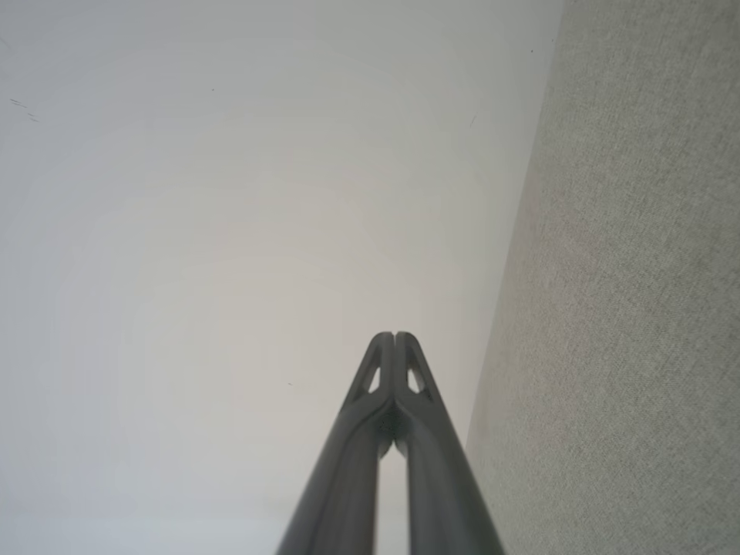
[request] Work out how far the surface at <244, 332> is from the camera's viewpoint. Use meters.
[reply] approx. 0.692 meters
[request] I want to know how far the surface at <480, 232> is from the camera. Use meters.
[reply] approx. 0.606 meters
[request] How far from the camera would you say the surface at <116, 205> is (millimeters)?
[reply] approx. 564 millimeters
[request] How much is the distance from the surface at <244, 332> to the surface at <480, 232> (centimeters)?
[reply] approx. 44.5 centimeters
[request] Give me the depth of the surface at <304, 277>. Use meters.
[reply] approx. 0.631 meters
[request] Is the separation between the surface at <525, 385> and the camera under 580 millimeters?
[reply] yes
